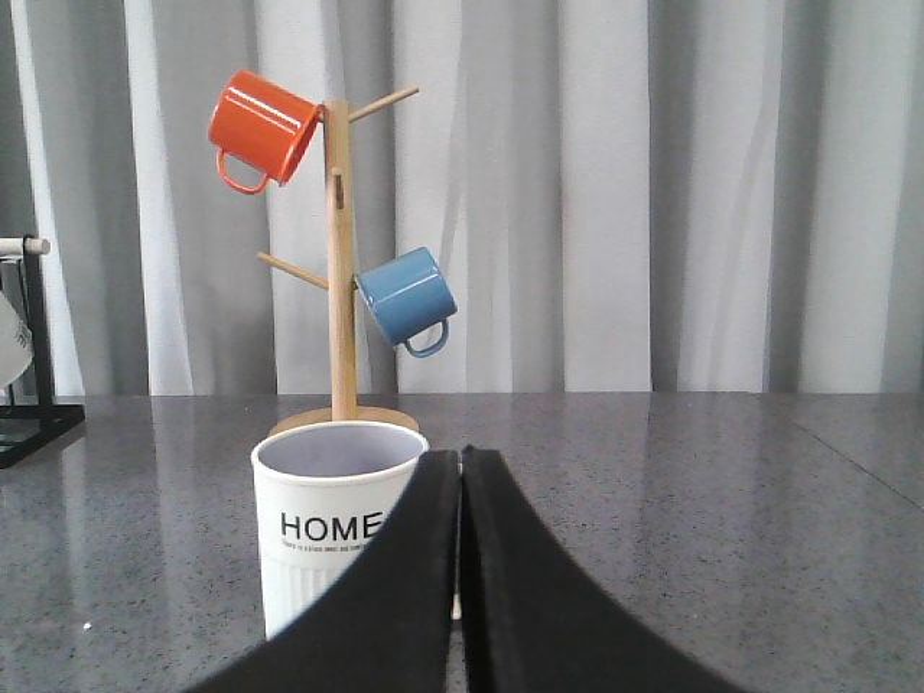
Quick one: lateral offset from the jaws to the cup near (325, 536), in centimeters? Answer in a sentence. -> The TCP must translate sideways to align with the cup near (325, 536), by 5.3 cm left.
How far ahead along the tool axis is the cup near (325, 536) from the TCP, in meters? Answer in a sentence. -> Ignoring sideways offset, the cup near (325, 536) is ahead of the fingertips along the gripper's pointing direction by 0.130 m.
